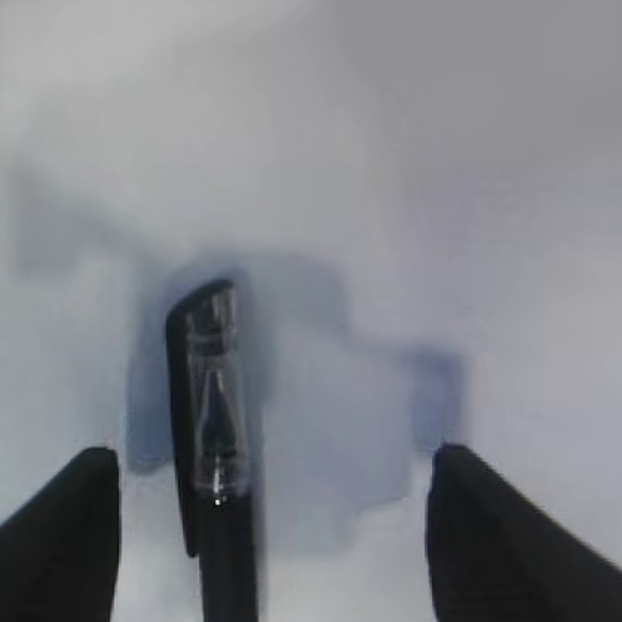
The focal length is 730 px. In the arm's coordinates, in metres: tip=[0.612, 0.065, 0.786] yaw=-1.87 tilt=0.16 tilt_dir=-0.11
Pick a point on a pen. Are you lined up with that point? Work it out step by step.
Pen: at (208, 423)
Going straight down, the gripper lands at: (274, 470)
Offset right in the picture ≈ -0.011 m
Offset up in the picture ≈ 0.011 m
Picture right, in the arm's axes = (cos(yaw), sin(yaw)) = (cos(-1.87), sin(-1.87)) = (-0.295, -0.956)
Picture up, in the arm's axes = (-sin(yaw), cos(yaw)) = (0.956, -0.295)
Move = offset right × picture right + offset up × picture up = -0.011 × (-0.295, -0.956) + 0.011 × (0.956, -0.295) = (0.014, 0.007) m
New position = tip + move = (0.612, 0.065) + (0.014, 0.007) = (0.626, 0.072) m
Distance to move = √(0.014² + 0.007²) = 0.016 m
Lined up (within 0.02 m)? 0.016 < 0.02, so yes
